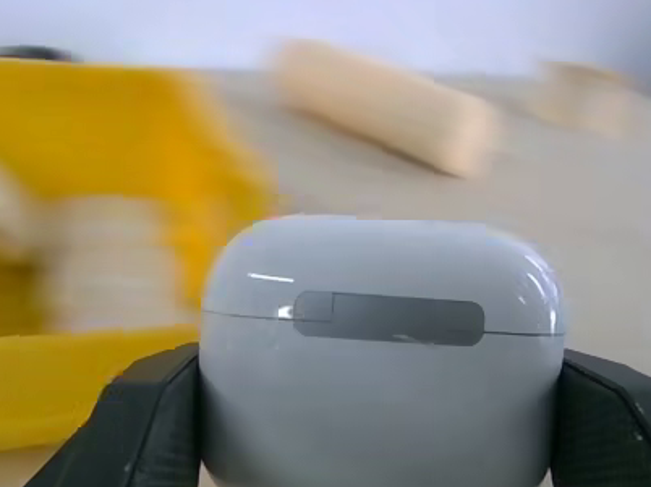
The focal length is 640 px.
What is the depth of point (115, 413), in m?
0.074
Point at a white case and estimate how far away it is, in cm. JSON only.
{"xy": [382, 369], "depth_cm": 8.6}
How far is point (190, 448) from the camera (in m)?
0.086
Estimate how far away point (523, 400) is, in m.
0.086
